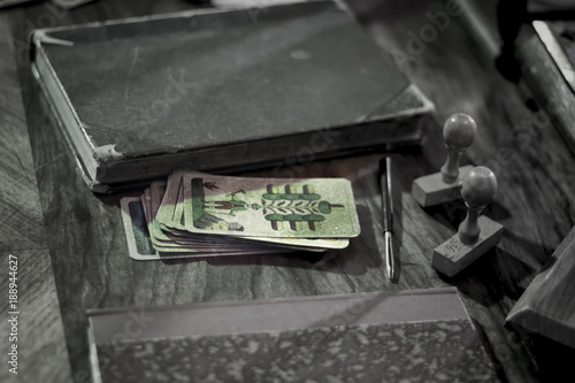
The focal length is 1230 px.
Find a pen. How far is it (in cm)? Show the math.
Position in the image: (388, 216)
Edge pixels: (385, 159), (390, 280)
Apparent size = sqrt((390 - 385)**2 + (280 - 159)**2) = 121 px
Physical size ~ 7.4 cm
Distance = focal length * physical size / apparent size = 1230 * 7.4 / 121 = 75.2 cm
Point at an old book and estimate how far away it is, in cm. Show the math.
Position in the image: (292, 341)
Edge pixels: (92, 344), (475, 337)
Apparent size = sqrt((475 - 92)**2 + (344 - 337)**2) = 383 px
Physical size ~ 20.6 cm
Distance = focal length * physical size / apparent size = 1230 * 20.6 / 383 = 66.2 cm
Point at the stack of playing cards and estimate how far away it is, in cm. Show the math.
Position in the image: (238, 215)
Edge pixels: (123, 220), (355, 211)
Apparent size = sqrt((355 - 123)**2 + (220 - 211)**2) = 232 px
Physical size ~ 13.8 cm
Distance = focal length * physical size / apparent size = 1230 * 13.8 / 232 = 73.2 cm
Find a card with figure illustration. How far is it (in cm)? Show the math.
Position in the image: (270, 207)
Edge pixels: (185, 203), (355, 212)
Apparent size = sqrt((355 - 185)**2 + (212 - 203)**2) = 170 px
Physical size ~ 10.2 cm
Distance = focal length * physical size / apparent size = 1230 * 10.2 / 170 = 73.8 cm
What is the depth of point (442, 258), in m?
0.714
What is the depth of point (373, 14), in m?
0.969
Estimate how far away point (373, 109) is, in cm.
79.4
